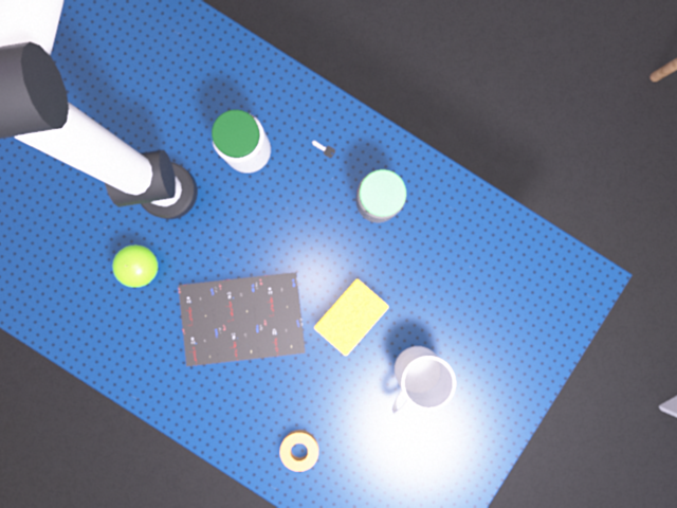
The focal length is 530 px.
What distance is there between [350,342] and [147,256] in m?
0.37

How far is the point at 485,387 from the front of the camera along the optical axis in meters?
0.92

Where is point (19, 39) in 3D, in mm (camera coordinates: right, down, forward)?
(-274, -184, 452)

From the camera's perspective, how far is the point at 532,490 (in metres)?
1.54

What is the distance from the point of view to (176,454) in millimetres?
1539

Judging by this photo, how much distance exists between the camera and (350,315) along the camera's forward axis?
35.12 inches

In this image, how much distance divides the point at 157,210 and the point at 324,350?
37.4cm

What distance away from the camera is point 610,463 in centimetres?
154.9

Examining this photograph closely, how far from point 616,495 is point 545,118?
1135mm

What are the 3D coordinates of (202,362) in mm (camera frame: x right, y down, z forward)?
(-235, 187, 907)

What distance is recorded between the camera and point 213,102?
3.051ft

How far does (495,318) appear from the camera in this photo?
924mm

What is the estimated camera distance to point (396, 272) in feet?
3.03

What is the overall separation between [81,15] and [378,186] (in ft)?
2.02

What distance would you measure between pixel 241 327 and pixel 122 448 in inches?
35.39

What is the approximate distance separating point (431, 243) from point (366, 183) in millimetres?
181

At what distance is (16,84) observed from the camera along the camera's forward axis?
423mm

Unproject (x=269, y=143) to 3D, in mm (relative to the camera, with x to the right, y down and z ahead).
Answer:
(-120, -192, 913)
